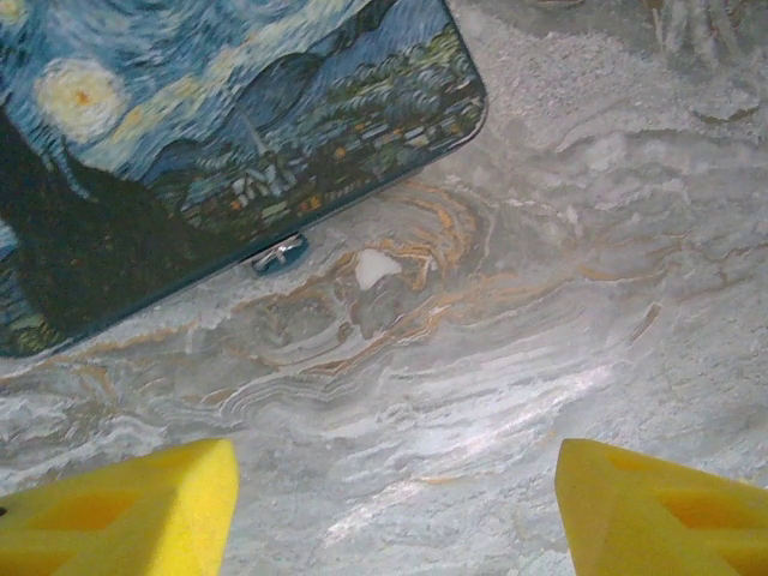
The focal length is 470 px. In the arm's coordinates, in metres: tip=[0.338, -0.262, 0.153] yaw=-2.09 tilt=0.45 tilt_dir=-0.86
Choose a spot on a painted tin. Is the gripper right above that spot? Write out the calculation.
Painted tin: at (216, 132)
Going straight down, the gripper lands at: (352, 355)
Offset right in the image ≈ -0.045 m
Offset up in the image ≈ 0.081 m
Image right, in the arm's axes = (cos(yaw), sin(yaw)) = (cos(-2.09), sin(-2.09)) = (-0.496, -0.868)
Image up, in the arm's axes = (-sin(yaw), cos(yaw)) = (0.868, -0.496)
Move = offset right × image right + offset up × image up = -0.045 × (-0.496, -0.868) + 0.081 × (0.868, -0.496) = (0.093, -0.001) m
New position = tip + move = (0.338, -0.262) + (0.093, -0.001) = (0.431, -0.263) m
Distance to move = √(0.093² + (-0.001)²) = 0.093 m
Lined up (within 0.02 m)? 0.093 ≥ 0.02, so no
